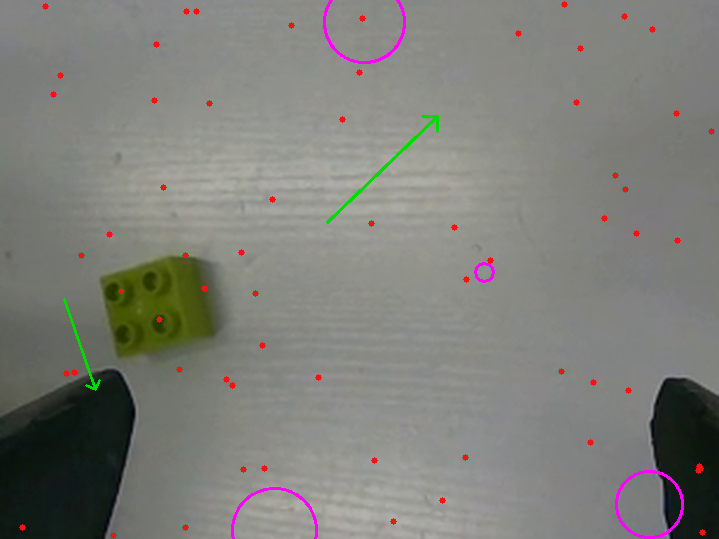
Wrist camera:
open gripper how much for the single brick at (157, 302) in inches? 1.5 inches
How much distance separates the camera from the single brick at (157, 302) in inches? 13.2 inches
